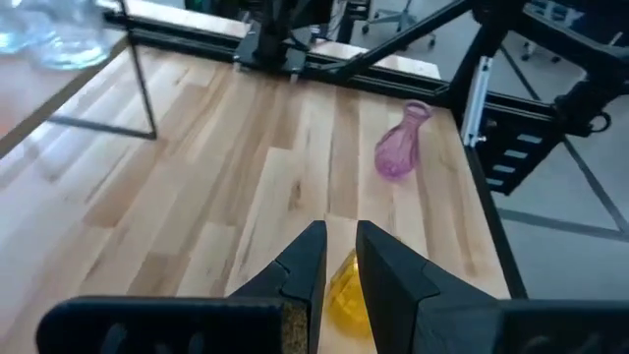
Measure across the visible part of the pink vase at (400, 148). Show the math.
Actual size ≈ 11.3 cm
Edges: (381, 175), (430, 107)
Size in pixels = √((430 - 381)² + (175 - 107)²) = 84 px
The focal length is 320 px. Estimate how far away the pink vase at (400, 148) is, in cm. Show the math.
Depth = focal length · actual size / size in pixels = 320 · 11.3 / 84 = 43.0 cm
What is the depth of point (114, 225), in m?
0.34
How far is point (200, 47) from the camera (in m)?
0.59
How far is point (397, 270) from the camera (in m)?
0.07
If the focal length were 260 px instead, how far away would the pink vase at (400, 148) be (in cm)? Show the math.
Depth = focal length · actual size / size in pixels = 260 · 11.3 / 84 = 35.0 cm
